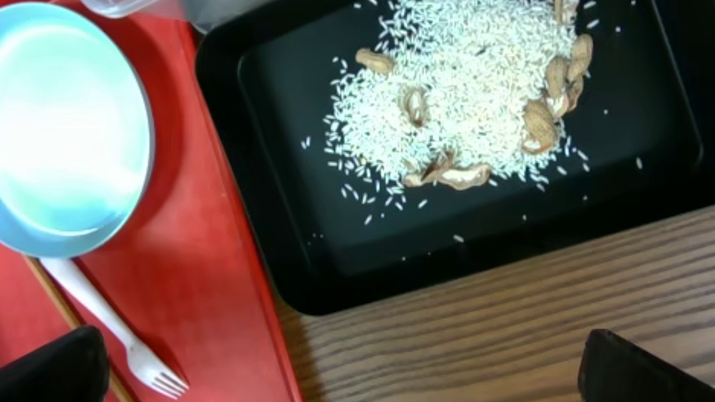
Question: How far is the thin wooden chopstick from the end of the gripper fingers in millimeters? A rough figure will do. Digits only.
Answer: 372

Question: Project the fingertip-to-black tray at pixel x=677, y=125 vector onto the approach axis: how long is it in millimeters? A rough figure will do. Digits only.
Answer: 191

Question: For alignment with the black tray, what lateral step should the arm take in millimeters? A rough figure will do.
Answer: right by 187

